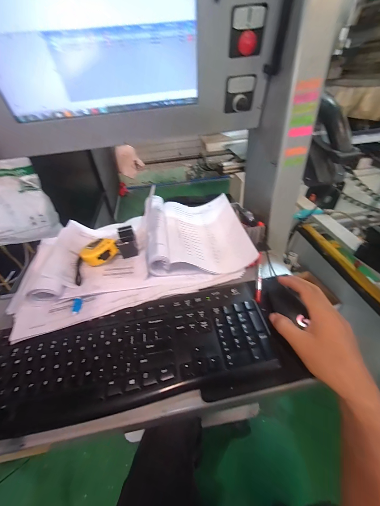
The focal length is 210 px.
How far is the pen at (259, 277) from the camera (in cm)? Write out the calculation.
Edges: (260, 252), (257, 303)
Actual span across the view ≈ 10.5 cm
Span in pixels = √((260 - 257)² + (303 - 252)²) = 51 px
Distance from the camera = focal length · actual span / span in pixels = 210 · 10.5 / 51 = 43.2 cm
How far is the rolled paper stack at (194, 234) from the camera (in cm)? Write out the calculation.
Edges: (145, 252), (258, 251)
Actual span across the view ≈ 27.4 cm
Span in pixels = √((258 - 145)² + (252 - 251)²) = 113 px
Distance from the camera = focal length · actual span / span in pixels = 210 · 27.4 / 113 = 50.9 cm
